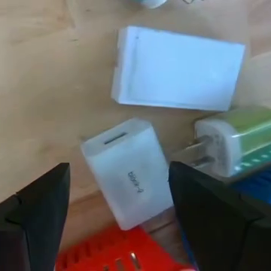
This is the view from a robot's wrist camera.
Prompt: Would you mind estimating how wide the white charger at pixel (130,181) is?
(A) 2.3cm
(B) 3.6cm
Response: B

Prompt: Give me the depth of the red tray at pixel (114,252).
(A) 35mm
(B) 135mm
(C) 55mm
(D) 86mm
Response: B

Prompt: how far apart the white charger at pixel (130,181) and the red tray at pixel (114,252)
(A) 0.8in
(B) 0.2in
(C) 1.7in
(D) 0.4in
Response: C

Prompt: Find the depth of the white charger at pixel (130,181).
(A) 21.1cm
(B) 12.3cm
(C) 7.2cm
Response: B

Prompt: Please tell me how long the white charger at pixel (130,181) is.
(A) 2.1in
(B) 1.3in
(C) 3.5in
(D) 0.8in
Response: A

